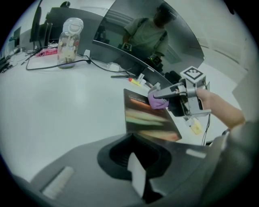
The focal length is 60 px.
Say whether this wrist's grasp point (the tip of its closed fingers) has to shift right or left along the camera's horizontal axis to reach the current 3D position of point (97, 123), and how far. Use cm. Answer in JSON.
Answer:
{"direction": "left", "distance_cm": 6.8}

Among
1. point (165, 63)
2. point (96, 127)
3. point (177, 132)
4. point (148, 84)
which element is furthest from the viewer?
point (165, 63)

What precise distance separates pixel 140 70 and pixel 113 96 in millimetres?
314

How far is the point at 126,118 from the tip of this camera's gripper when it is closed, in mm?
38

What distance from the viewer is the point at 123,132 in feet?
0.370

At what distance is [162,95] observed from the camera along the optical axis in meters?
0.190

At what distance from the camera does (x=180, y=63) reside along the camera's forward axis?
2173mm

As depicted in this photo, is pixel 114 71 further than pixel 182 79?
Yes

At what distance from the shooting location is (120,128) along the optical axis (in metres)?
0.116

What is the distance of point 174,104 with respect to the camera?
20.3cm

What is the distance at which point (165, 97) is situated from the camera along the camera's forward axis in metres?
0.187

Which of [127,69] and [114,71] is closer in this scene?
[114,71]

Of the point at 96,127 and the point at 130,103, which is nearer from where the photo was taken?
the point at 96,127

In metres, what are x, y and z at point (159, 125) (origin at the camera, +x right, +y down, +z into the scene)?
(0.089, 0.070, 0.175)

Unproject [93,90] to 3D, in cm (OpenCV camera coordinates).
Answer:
(-10.1, -3.5, 15.0)

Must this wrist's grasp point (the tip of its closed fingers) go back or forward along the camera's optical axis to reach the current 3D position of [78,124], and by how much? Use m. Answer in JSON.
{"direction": "back", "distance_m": 0.027}

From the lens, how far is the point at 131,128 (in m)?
0.125

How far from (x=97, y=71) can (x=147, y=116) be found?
271mm

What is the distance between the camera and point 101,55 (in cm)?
29.4

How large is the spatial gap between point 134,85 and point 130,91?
0.292 feet

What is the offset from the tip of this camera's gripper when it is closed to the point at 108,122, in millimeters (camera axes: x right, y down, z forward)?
(-52, -16, 4)

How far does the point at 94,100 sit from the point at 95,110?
2.7cm

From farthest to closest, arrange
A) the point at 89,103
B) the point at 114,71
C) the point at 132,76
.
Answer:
the point at 132,76 > the point at 114,71 > the point at 89,103

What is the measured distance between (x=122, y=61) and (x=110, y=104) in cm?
29.7

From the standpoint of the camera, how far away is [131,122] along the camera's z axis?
137 mm

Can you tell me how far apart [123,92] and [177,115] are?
0.216 metres

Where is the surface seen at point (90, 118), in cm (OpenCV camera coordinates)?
(-7.5, 2.9, 10.0)
